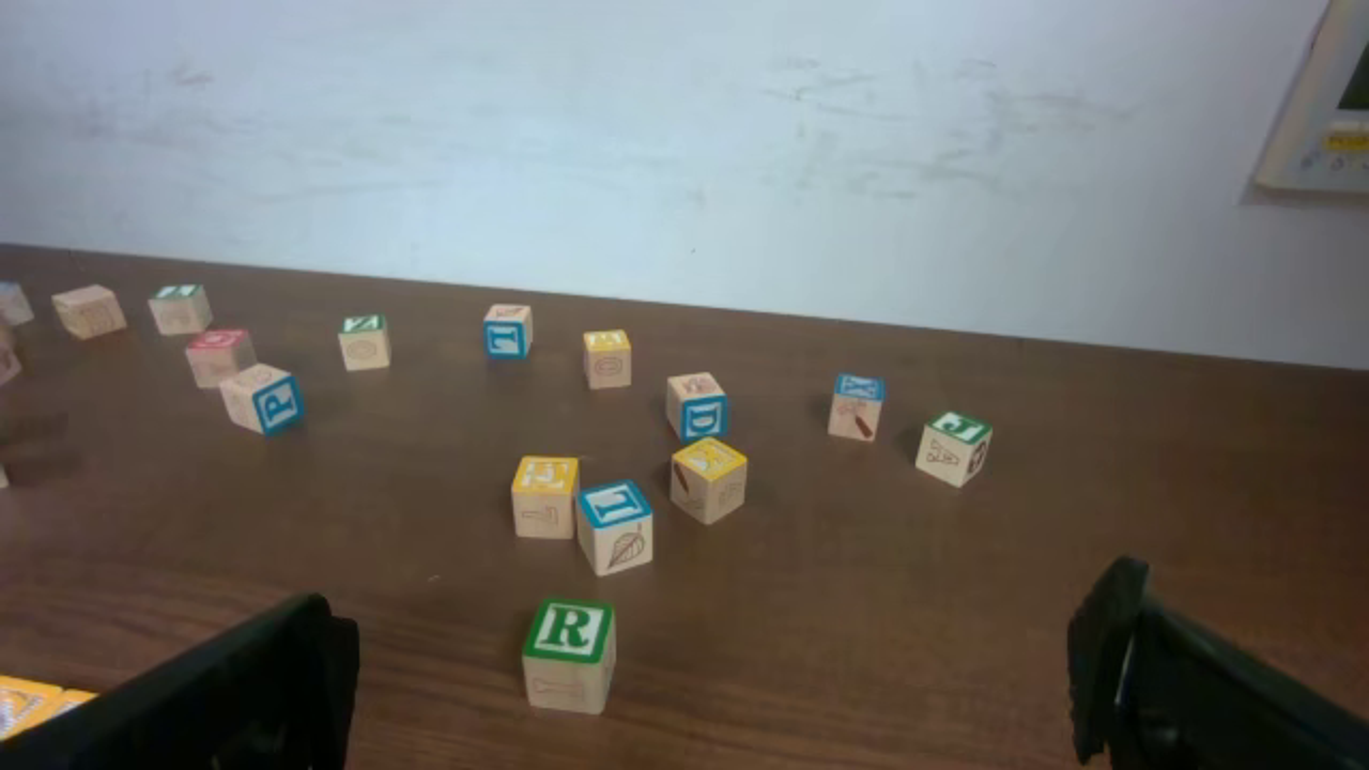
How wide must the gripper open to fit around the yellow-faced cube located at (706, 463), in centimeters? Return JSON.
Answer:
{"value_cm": 3.9}
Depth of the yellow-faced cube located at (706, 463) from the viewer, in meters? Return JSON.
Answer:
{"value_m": 0.371}
